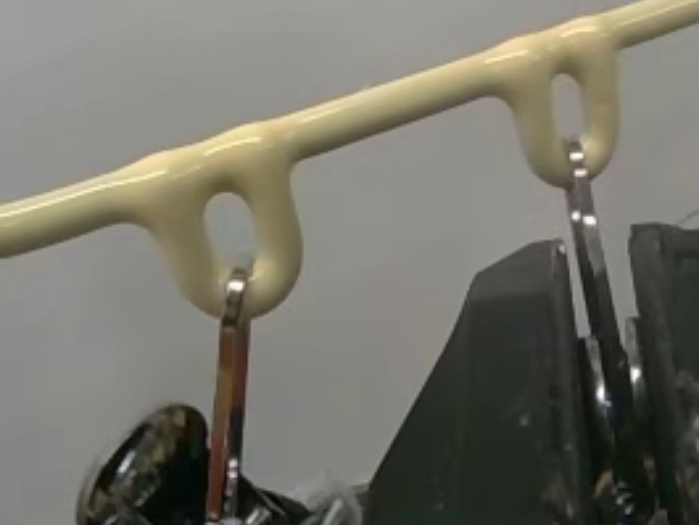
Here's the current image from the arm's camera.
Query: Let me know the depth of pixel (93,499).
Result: Estimated at 5.9 in.
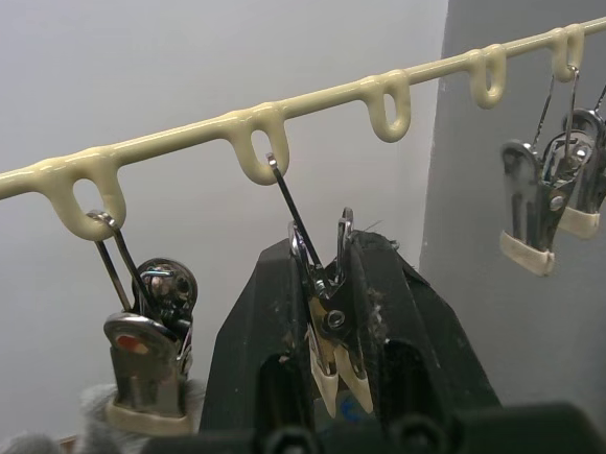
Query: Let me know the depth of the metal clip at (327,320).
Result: Estimated at 3.7 in.
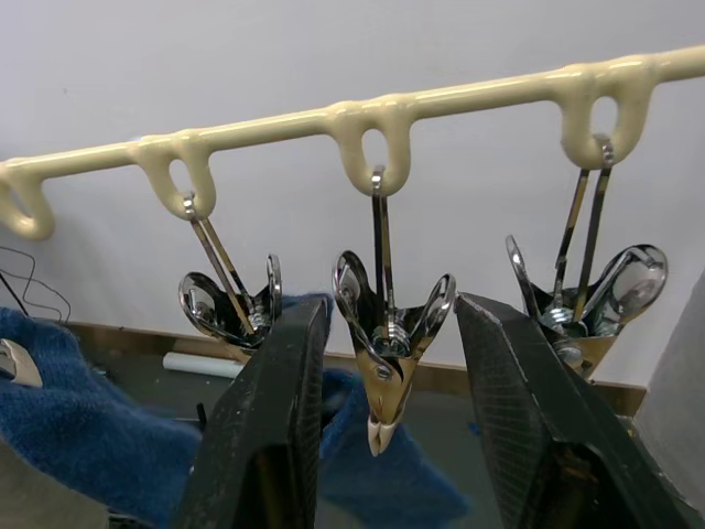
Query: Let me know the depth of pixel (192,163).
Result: Estimated at 4.7 in.
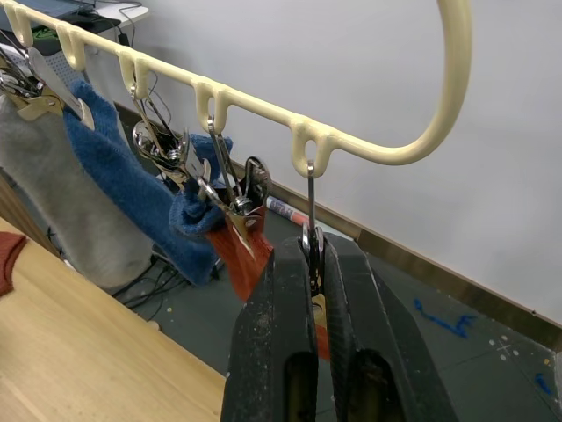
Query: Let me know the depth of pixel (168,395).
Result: Estimated at 11.3 in.
